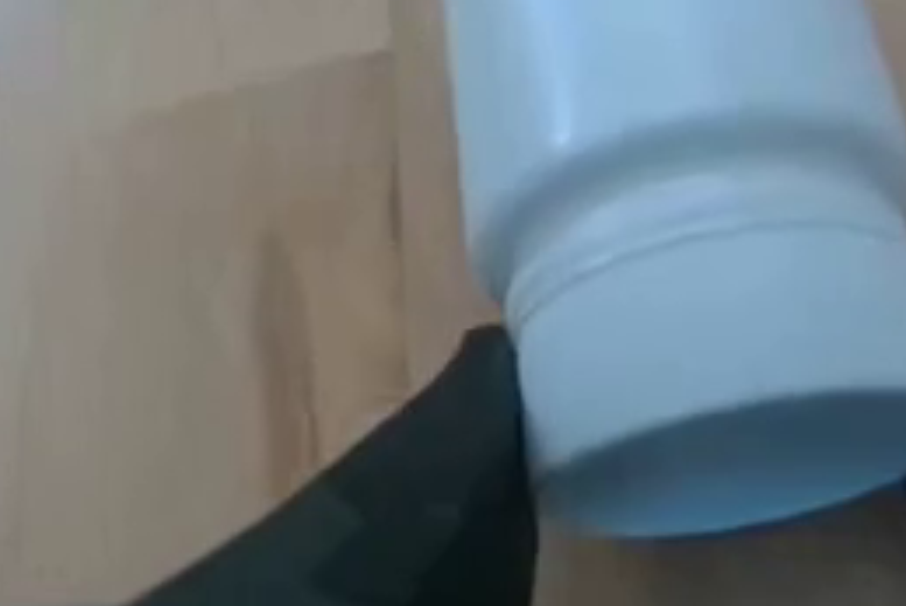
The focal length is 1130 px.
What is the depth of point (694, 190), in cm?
8.2
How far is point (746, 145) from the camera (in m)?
0.084
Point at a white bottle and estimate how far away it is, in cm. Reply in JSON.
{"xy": [680, 99], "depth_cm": 8.4}
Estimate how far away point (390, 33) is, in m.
0.146
